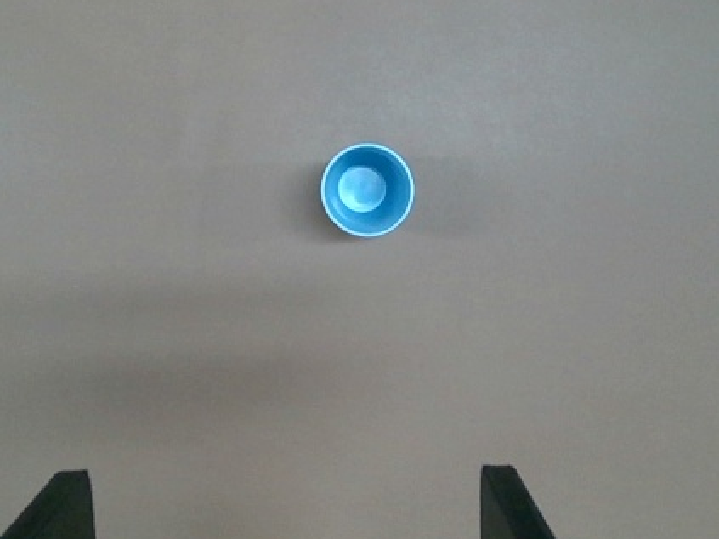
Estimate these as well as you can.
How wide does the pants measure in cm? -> Not in the image.
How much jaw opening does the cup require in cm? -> 8.6 cm.
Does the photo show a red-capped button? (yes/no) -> No.
